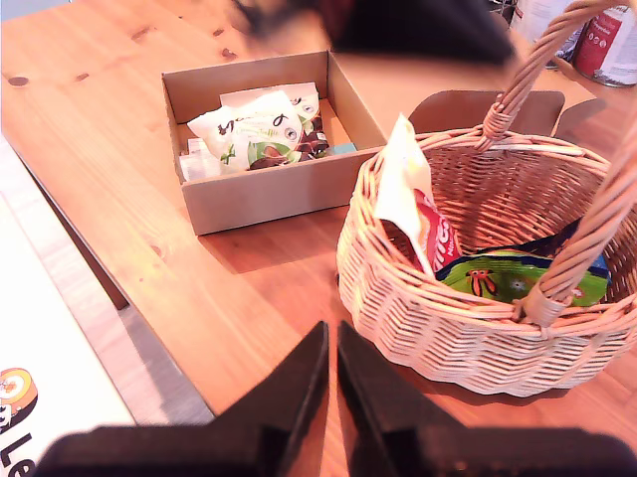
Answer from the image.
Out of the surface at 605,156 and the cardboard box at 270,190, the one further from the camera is the surface at 605,156.
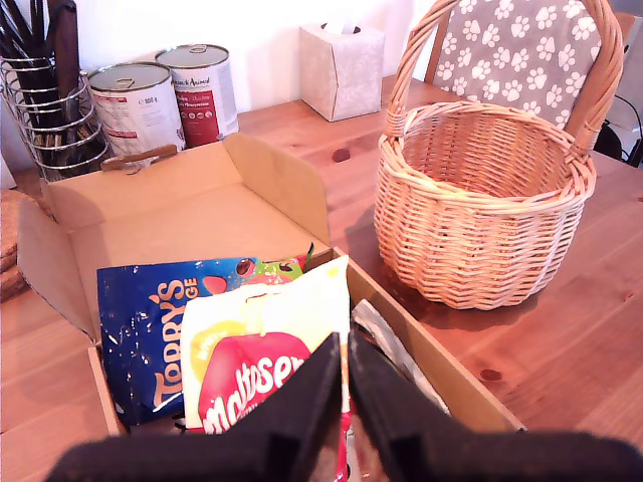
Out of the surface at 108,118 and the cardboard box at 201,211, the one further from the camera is the surface at 108,118.
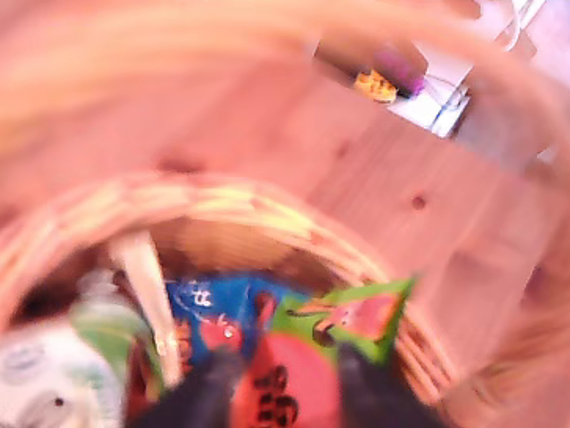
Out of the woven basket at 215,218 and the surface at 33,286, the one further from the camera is the woven basket at 215,218.
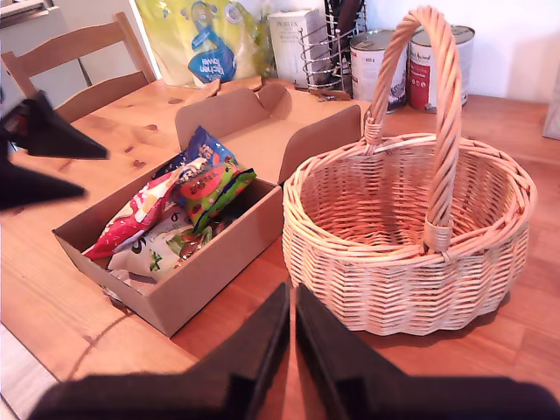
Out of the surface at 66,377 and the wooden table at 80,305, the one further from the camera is the wooden table at 80,305.
